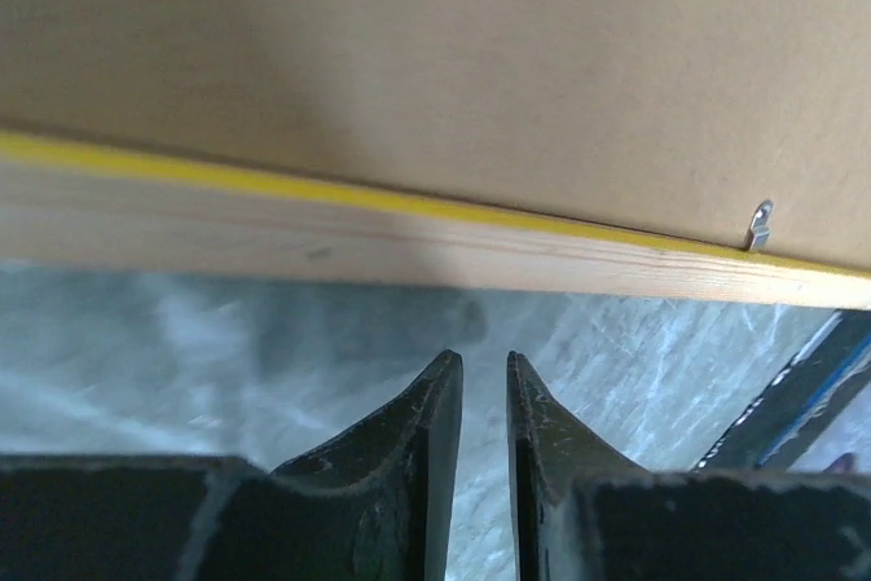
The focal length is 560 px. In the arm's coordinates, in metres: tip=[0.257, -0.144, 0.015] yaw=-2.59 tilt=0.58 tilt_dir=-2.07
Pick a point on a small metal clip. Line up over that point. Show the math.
Small metal clip: pixel (756, 232)
Where the gripper would land: (466, 338)
Offset right in the picture ≈ 0.103 m
Offset up in the picture ≈ 0.011 m
Picture right, in the arm's axes = (cos(yaw), sin(yaw)) = (cos(-2.59), sin(-2.59)) = (-0.852, -0.524)
Picture up, in the arm's axes = (-sin(yaw), cos(yaw)) = (0.524, -0.852)
Move = offset right × picture right + offset up × picture up = 0.103 × (-0.852, -0.524) + 0.011 × (0.524, -0.852) = (-0.082, -0.063) m
New position = tip + move = (0.257, -0.144) + (-0.082, -0.063) = (0.175, -0.207) m
Length of the move = √((-0.082)² + (-0.063)²) = 0.103 m
Lined up already (within 0.02 m)? 0.103 ≥ 0.02, so no
